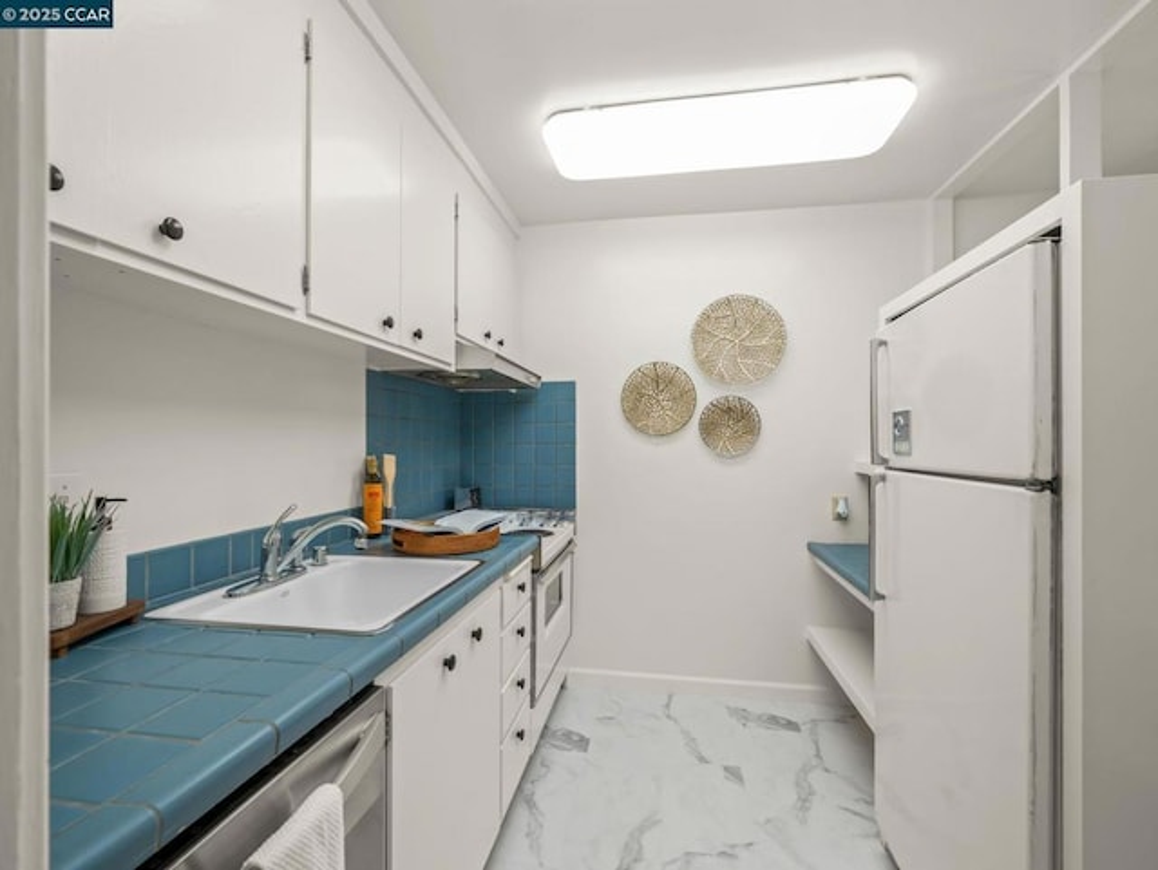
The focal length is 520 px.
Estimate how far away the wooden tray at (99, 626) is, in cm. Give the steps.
Endpoints: (49, 647), (144, 602)
Physical size ≈ 18.0 cm
Size in pixels = √((144 − 49)² + (647 − 602)²) = 105 px
Distance from the camera = focal length × physical size / size in pixels = 520 × 18.0 / 105 = 89.1 cm
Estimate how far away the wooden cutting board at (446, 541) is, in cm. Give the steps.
Endpoints: (392, 543), (499, 540)
Physical size ≈ 33.2 cm
Size in pixels = √((499 − 392)² + (543 − 540)²) = 107 px
Distance from the camera = focal length × physical size / size in pixels = 520 × 33.2 / 107 = 161.3 cm
